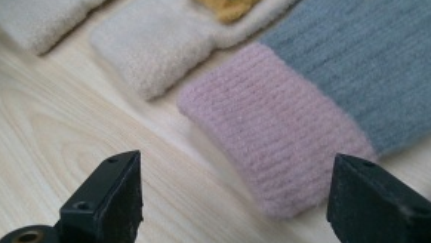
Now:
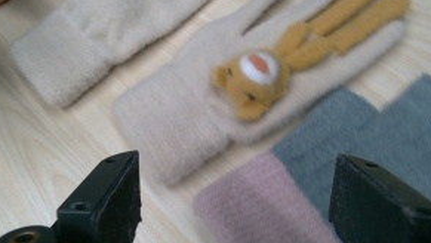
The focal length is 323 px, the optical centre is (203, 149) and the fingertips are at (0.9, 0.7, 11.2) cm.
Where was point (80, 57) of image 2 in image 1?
[55, 0]
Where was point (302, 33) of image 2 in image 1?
out of view
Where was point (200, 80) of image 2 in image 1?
out of view
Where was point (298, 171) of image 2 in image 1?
[287, 53]
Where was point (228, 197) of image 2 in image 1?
[214, 85]
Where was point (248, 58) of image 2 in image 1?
out of view
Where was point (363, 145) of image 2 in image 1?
[354, 23]
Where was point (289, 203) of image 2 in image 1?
[281, 81]
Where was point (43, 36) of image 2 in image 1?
out of view
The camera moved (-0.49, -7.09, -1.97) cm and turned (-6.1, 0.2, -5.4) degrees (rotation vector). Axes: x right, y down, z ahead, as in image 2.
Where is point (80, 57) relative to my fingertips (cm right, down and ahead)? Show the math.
In image 1: (55, 0)
Lens distortion: small
With the camera's turn undone = (55, 0) rotated by (6.1, -0.2, 5.4) degrees = (62, -59)
Disparity in y = -59 − 57 = -116 px
Pixels from centre = -59 − 149 = -208 px
Depth = (focal length × move down − pixels from centre × move ahead) / disparity = (323 × (-7.09) − (-208) × (-1.97)) / (-116) = (-2290.07 − 409.76) / (-116) = -2699.83 / (-116) = 23.3 cm
Right of the camera = (x − centre x) × depth / focal length = (80 − 203) × 23.3 / 323 = -8.9 cm
Down from the camera = (y − centre y) × depth / focal length = (57 − 149) × 23.3 / 323 = -6.6 cm
Offset = (right, down, depth) − fingertips = (-8.9, -6.6, 23.3) − (0.9, 0.7, 11.2) = (-9.8, -7.3, 12.1) cm
Between the fingers? no
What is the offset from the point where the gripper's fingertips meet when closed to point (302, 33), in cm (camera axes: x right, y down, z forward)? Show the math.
In image 1: out of view, so can't triangulate
Depth by eye ≈ 20.1 cm
Right of the camera = (x − centre x) × depth / focal length = (302 − 203) × 20.1 / 323 = 6.2 cm
Down from the camera = (y − centre y) × depth / focal length = (33 − 149) × 20.1 / 323 = -7.2 cm
Offset = (right, down, depth) − fingertips = (6.2, -7.2, 20.1) − (0.9, 0.7, 11.2) = (5.3, -7.9, 8.9) cm
Between the fingers? no
